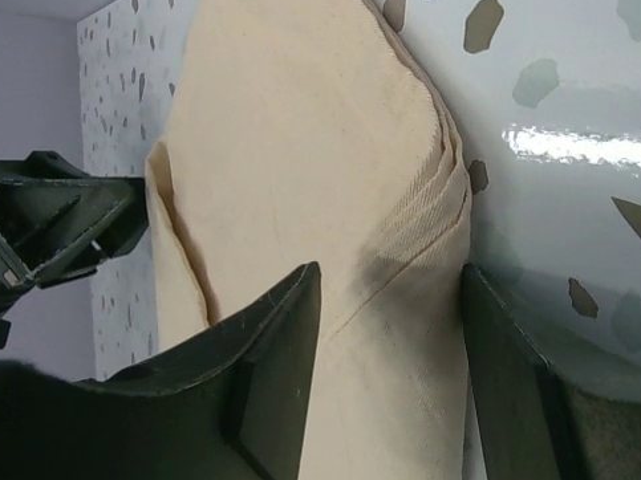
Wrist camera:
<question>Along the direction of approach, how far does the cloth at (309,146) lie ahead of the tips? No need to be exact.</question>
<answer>roughly 7 centimetres</answer>
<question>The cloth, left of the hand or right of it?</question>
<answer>left</answer>
